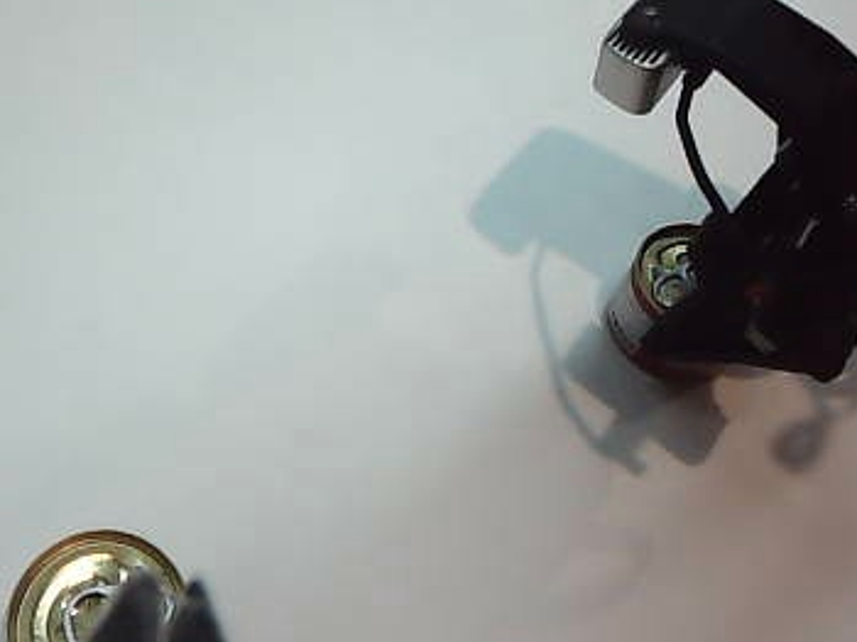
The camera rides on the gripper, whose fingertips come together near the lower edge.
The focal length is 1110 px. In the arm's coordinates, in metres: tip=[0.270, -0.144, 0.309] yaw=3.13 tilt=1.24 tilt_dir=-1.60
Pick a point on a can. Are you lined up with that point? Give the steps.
Can: pixel (72, 579)
Going straight down, the gripper lands: below the image
Gap right in the image ≈ -0.035 m
Gap up in the image ≈ 0.096 m
Image right, in the arm's axes = (cos(yaw), sin(yaw)) = (cos(3.13), sin(3.13)) = (-1.000, 0.012)
Image up, in the arm's axes = (-sin(yaw), cos(yaw)) = (-0.012, -1.000)
Move = gap right * image right + gap up * image up = -0.035 * (-1.000, 0.012) + 0.096 * (-0.012, -1.000) = (0.034, -0.096) m
Target = tip + move = (0.270, -0.144) + (0.034, -0.096) = (0.304, -0.240) m
Distance to move = sqrt(0.034^2 + (-0.096)^2) = 0.102 m
Lined up (within 0.02 m)? 0.102 >= 0.02, so no
